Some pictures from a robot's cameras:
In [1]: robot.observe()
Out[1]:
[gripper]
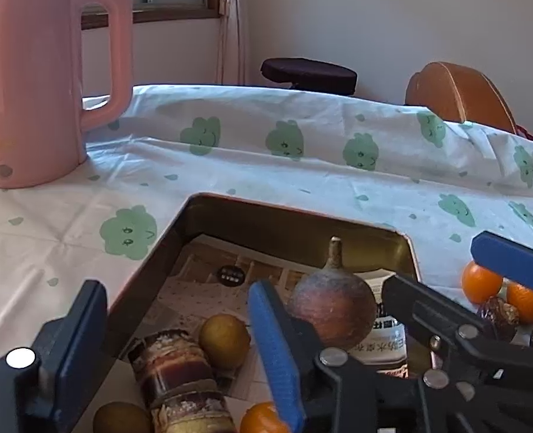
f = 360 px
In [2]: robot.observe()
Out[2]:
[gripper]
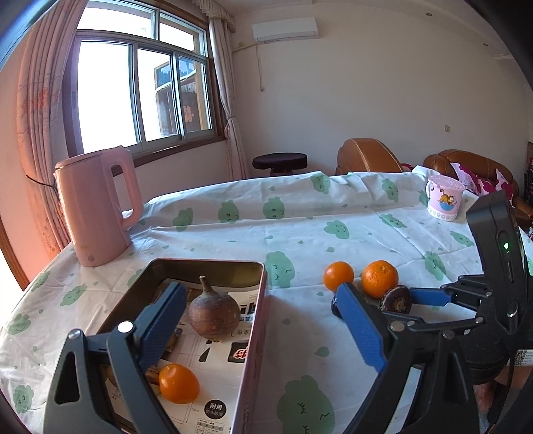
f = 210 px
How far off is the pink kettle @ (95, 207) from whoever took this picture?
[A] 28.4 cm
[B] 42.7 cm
[A] 28.4 cm
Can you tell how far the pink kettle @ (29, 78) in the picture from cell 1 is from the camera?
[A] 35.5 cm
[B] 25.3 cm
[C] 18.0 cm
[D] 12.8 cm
[B] 25.3 cm
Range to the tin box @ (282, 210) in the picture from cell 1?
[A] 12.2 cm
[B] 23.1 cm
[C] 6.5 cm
[B] 23.1 cm
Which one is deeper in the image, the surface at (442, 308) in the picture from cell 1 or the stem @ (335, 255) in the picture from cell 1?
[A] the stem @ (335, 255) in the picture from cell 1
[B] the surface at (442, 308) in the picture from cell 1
[A] the stem @ (335, 255) in the picture from cell 1
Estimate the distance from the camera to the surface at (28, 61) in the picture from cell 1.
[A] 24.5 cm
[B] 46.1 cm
[A] 24.5 cm
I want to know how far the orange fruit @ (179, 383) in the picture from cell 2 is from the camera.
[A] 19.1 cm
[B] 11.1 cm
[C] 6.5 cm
[B] 11.1 cm
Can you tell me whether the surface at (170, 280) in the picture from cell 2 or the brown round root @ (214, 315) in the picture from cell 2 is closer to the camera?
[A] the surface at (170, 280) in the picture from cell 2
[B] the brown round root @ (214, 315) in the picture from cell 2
[B] the brown round root @ (214, 315) in the picture from cell 2
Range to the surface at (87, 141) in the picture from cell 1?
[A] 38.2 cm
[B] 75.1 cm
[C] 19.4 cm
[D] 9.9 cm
[A] 38.2 cm
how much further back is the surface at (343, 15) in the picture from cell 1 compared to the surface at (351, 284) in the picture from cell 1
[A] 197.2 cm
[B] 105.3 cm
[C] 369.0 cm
[A] 197.2 cm
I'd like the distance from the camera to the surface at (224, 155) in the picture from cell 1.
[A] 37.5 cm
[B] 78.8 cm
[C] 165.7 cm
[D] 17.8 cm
[A] 37.5 cm
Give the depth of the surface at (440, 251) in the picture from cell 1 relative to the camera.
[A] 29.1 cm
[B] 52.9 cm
[A] 29.1 cm
